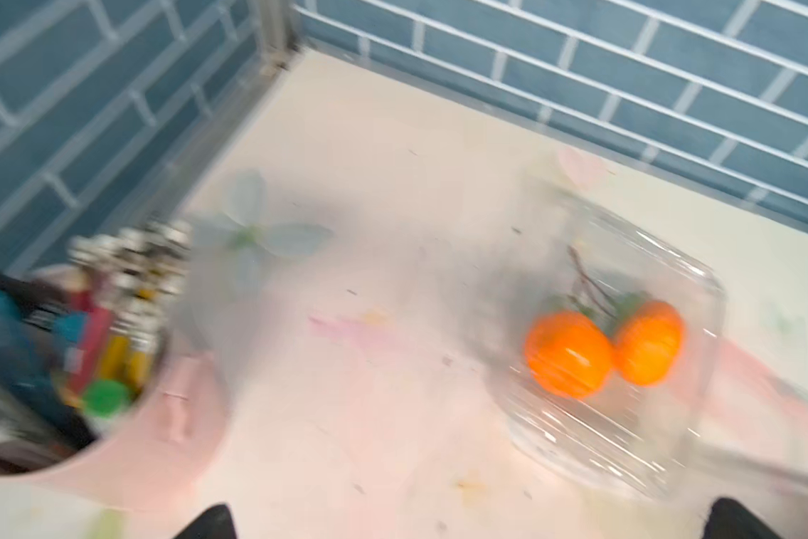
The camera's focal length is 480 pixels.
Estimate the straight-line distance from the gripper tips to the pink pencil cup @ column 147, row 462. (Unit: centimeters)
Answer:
22 cm
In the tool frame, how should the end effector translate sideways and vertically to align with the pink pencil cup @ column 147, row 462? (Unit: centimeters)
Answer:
left by 16 cm, then down by 11 cm
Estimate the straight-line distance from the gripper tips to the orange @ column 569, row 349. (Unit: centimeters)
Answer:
25 cm
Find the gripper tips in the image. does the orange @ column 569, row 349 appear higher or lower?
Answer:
higher
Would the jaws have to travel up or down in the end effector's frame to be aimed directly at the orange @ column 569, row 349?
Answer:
down
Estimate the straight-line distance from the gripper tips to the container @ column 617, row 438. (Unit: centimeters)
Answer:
29 cm
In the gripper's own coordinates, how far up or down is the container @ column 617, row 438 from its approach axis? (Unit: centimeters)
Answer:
down by 20 cm
